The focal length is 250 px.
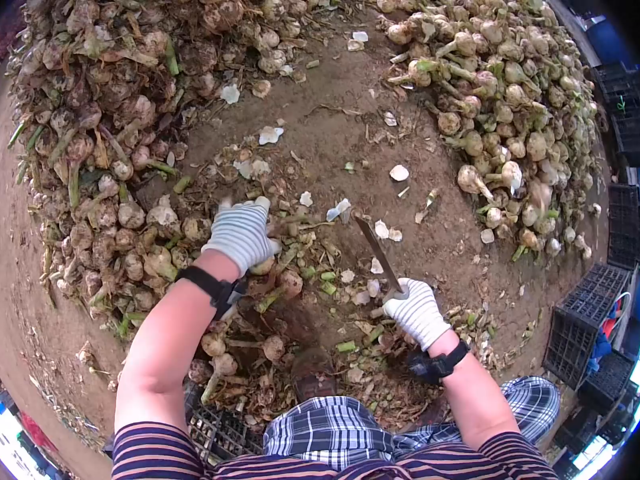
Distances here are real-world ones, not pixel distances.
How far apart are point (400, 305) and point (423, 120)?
0.38m

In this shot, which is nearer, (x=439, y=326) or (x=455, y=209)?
(x=439, y=326)

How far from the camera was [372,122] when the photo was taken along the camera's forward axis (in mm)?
437

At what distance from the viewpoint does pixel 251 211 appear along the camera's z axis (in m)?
0.34

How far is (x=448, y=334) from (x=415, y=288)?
0.285ft

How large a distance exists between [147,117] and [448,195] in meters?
0.60

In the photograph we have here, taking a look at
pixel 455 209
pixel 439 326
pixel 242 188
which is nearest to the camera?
pixel 439 326

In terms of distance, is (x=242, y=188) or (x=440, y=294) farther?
(x=440, y=294)

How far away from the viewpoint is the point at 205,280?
26.7 cm

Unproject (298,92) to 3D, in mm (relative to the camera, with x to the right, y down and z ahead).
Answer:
(-37, -288, 417)

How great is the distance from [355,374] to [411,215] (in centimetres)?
35.9

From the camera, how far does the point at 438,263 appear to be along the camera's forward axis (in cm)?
48.5

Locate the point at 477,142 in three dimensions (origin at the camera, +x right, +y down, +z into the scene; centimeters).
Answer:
(34.0, -20.9, 41.9)

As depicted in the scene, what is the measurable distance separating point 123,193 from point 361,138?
46.1cm

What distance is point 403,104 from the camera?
0.43 meters

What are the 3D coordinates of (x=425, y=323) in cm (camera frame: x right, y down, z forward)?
(15.0, 11.6, 31.2)

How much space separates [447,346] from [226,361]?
0.41m

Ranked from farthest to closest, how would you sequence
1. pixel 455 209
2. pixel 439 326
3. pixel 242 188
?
pixel 455 209 > pixel 242 188 > pixel 439 326

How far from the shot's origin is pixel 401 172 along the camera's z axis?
436 mm

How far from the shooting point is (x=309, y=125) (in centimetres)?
42.2

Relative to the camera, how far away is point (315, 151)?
0.43m

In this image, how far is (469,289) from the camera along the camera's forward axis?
1.635 ft
